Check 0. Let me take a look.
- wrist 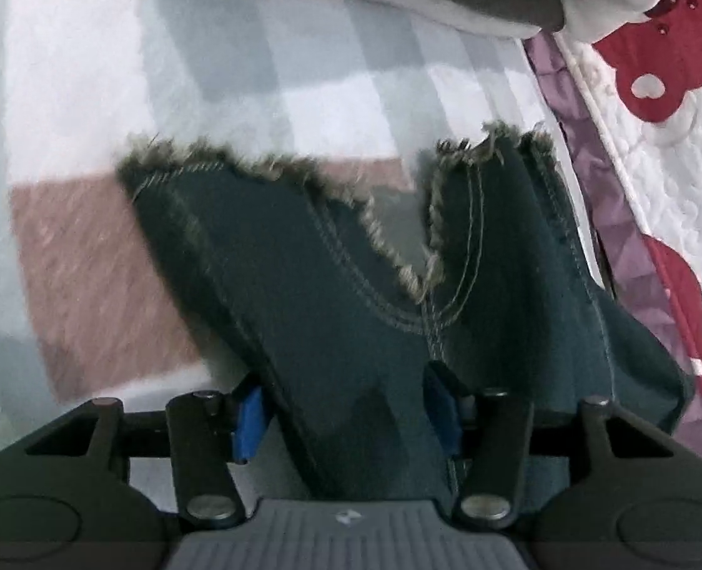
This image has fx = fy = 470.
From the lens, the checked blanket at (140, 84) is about 0.159 m away.
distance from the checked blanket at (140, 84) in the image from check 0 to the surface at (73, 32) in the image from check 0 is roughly 0.038 m
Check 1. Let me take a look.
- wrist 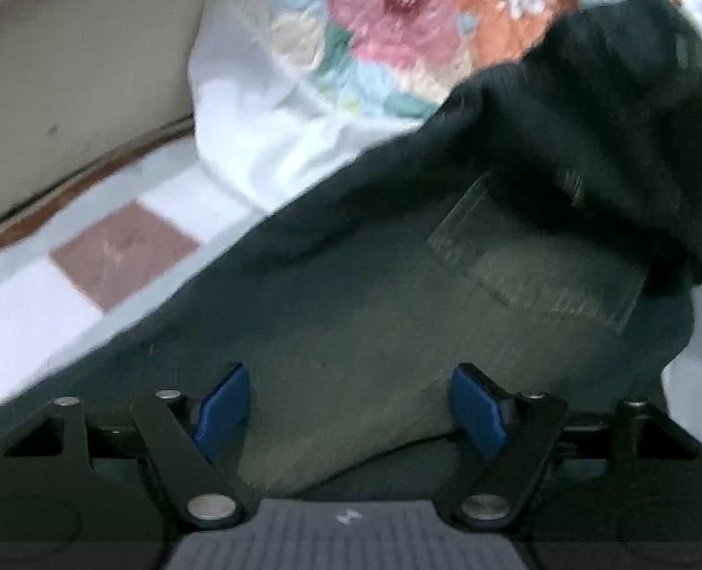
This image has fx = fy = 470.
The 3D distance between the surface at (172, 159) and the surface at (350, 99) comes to 0.150 m.
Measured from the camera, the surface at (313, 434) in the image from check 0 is 0.152 m away.
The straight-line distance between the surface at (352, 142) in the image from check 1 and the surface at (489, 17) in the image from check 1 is 0.198 m.
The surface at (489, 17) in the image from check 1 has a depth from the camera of 0.372 m.
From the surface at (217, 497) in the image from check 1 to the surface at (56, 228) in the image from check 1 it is 0.248 m.
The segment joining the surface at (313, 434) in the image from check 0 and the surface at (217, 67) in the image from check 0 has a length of 0.156 m.
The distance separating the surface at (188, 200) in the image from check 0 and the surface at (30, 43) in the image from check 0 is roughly 0.093 m.
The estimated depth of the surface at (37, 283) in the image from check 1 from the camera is 0.213 m.
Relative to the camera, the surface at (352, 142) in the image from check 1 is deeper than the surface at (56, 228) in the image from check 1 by 0.086 m.
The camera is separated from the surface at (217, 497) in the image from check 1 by 0.065 m.
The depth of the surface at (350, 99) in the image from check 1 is 0.361 m.
